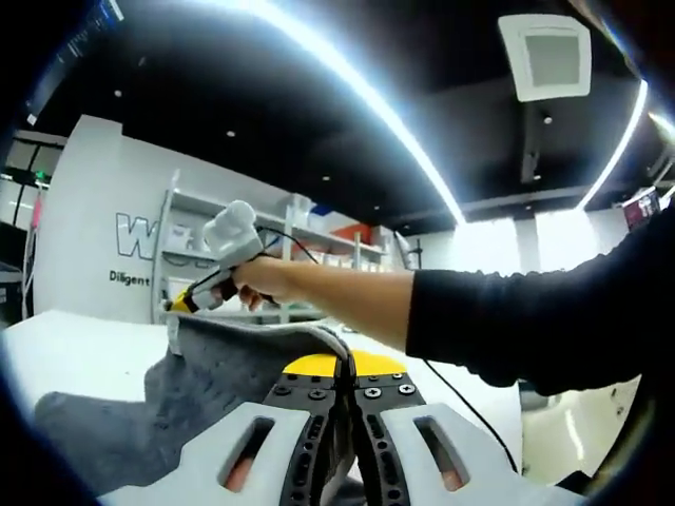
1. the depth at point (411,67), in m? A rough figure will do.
I'd estimate 1.51m.
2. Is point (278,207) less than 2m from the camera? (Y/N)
N
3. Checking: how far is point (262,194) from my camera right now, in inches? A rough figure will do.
Somewhere near 128in.
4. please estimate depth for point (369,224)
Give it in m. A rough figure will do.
Maybe 5.50m.
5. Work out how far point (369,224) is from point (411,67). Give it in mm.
About 4129mm, straight-line.
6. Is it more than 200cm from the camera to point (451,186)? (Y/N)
Y
